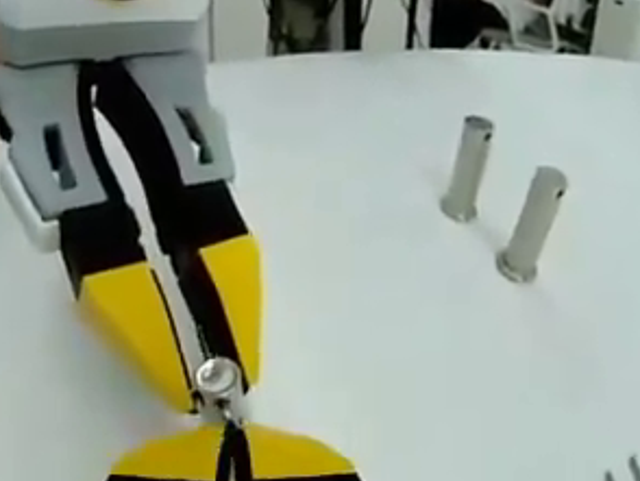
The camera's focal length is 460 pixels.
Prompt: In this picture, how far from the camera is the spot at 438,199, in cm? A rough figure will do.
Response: Roughly 31 cm.

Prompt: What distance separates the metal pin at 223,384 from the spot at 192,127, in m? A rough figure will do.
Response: My estimate is 0.09 m.

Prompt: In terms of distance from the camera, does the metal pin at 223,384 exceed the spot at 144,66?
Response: No.

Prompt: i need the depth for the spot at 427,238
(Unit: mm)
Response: 277 mm from the camera.

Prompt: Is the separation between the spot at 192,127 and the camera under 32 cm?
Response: Yes.

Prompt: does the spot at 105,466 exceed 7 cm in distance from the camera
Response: Yes.

